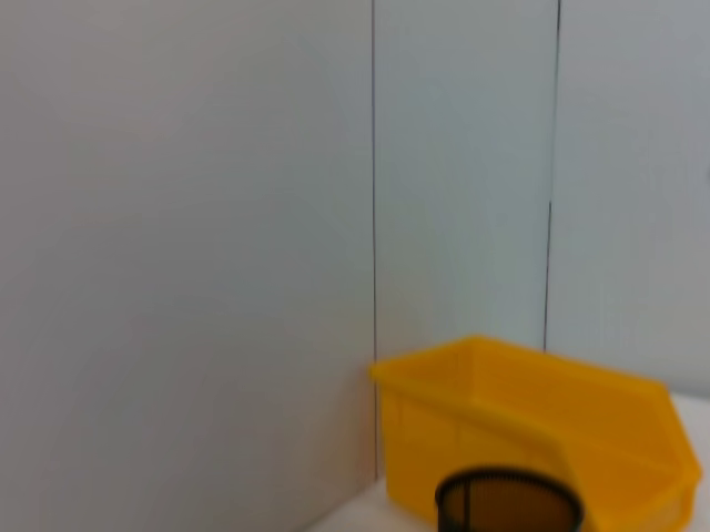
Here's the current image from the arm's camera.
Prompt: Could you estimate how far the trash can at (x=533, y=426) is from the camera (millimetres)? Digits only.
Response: 456

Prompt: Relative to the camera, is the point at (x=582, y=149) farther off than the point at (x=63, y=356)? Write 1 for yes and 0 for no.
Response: 1

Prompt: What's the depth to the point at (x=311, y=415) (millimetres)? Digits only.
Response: 544

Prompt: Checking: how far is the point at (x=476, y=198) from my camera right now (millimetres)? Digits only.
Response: 741

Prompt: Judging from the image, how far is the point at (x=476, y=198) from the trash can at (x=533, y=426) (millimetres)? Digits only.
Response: 339

